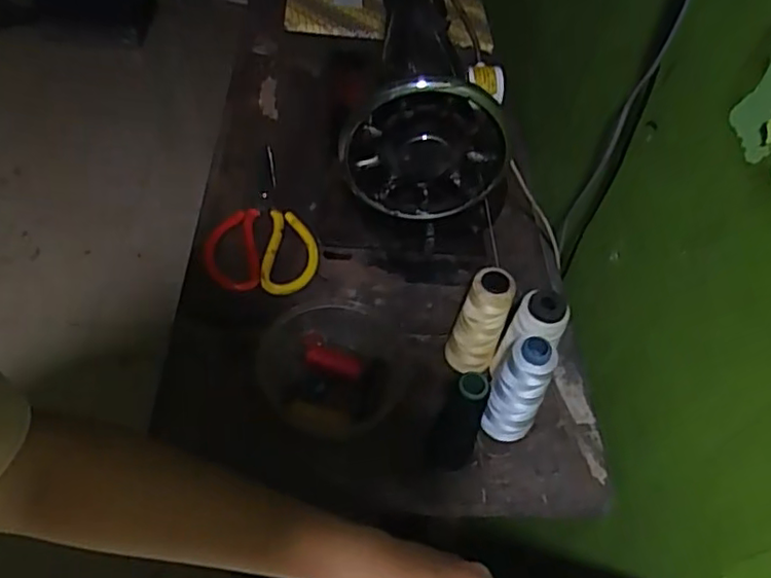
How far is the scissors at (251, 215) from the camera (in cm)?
66.1
